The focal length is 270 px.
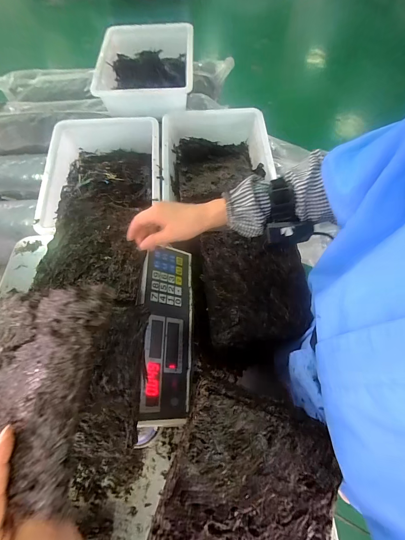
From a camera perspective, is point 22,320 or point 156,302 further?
point 156,302

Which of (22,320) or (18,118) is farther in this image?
(18,118)

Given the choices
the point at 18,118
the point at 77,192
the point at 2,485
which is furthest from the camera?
the point at 18,118

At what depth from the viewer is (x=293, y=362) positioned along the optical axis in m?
0.424

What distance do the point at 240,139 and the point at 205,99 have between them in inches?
8.19

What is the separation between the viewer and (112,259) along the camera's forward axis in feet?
1.599

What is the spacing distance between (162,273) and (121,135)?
0.482m

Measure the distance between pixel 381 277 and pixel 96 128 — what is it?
2.567 ft

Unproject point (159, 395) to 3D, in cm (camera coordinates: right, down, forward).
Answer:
(-7.0, 20.6, 45.2)

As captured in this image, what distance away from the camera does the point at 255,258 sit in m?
0.510

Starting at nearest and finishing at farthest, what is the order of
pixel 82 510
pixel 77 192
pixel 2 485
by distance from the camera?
pixel 2 485
pixel 82 510
pixel 77 192

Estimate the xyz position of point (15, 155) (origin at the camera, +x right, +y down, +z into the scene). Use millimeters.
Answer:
(-591, -363, 853)

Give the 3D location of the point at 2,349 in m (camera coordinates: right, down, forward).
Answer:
(-0.198, 0.079, 0.272)

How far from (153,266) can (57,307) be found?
26.8 cm

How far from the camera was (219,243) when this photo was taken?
509mm

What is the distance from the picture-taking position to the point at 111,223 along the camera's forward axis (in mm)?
520

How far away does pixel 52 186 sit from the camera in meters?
0.698

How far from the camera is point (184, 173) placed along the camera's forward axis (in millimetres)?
690

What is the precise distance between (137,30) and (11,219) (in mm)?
722

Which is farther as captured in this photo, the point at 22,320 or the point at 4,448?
the point at 22,320

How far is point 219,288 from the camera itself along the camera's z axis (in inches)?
19.05

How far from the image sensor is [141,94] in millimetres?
718

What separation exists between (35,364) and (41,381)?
0.019 meters
